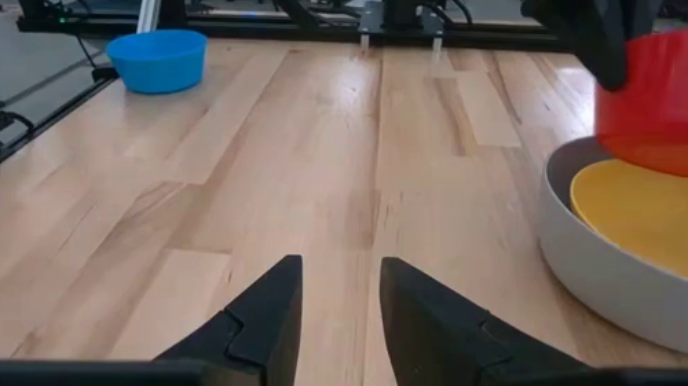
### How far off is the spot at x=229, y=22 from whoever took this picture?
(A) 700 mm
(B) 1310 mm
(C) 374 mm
A

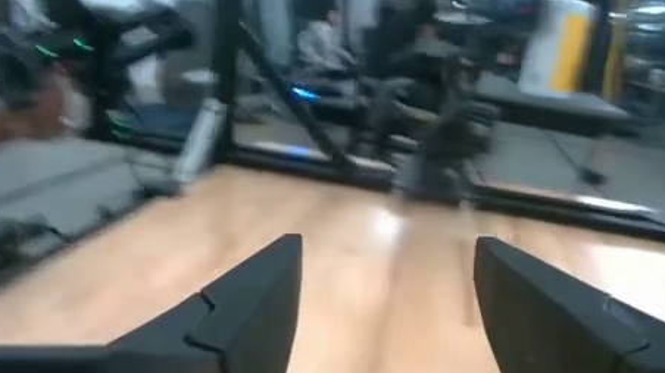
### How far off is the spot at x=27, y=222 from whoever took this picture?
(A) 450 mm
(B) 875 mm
A

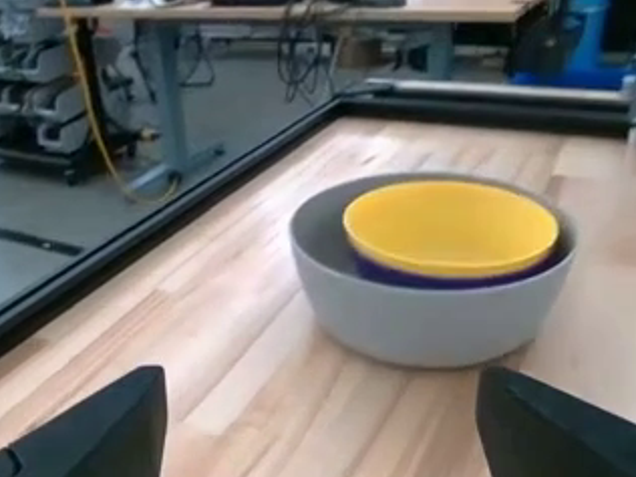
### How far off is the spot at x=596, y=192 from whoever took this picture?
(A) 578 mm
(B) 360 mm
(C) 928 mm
A

